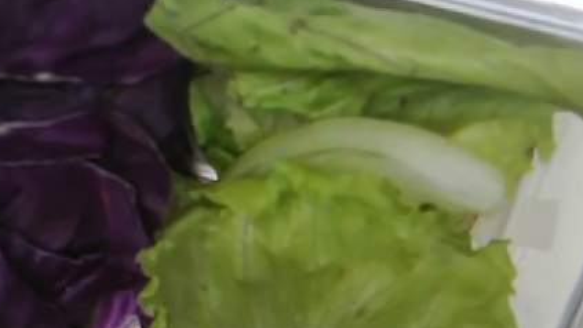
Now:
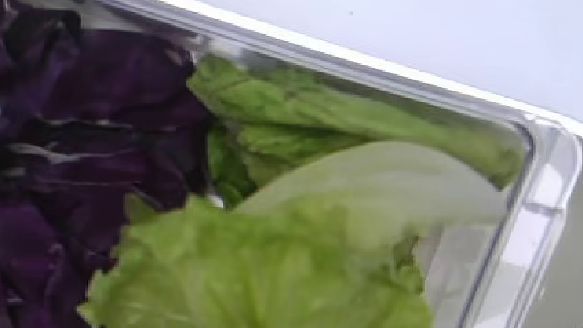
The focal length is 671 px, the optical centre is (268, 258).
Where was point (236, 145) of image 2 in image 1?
[225, 99]
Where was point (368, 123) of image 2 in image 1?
[418, 55]
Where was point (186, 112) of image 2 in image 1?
[156, 55]
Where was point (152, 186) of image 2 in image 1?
[115, 161]
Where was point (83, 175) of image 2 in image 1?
[18, 152]
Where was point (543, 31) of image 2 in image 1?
out of view
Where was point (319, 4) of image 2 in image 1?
out of view
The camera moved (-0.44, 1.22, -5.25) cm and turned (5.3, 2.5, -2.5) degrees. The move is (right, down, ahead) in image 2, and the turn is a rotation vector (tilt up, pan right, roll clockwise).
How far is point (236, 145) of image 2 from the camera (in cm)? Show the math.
Same point in image 1: (225, 99)
Lens distortion: small
Without the rotation = (225, 99) rotated by (-5.3, -2.5, 2.5) degrees = (202, 161)
Shift in x = 202 − 236 = -34 px
Pixels from centre = 202 − 268 = -66 px
Depth = (focal length × move right − pixels from centre × move ahead) ÷ shift = (671 × (-0.44) − (-66) × (-5.25)) ÷ (-34) = (-295.24 − 346.5) ÷ (-34) = -641.74 ÷ (-34) = 18.9 cm
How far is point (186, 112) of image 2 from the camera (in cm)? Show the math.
Same point in image 1: (156, 55)
Lens distortion: small
Without the rotation = (156, 55) rotated by (-5.3, -2.5, 2.5) degrees = (136, 115)
Shift in x = 136 − 186 = -50 px
Pixels from centre = 136 − 268 = -132 px
Depth = (focal length × move right − pixels from centre × move ahead) ÷ shift = (671 × (-0.44) − (-132) × (-5.25)) ÷ (-50) = (-295.24 − 693) ÷ (-50) = -988.24 ÷ (-50) = 19.8 cm
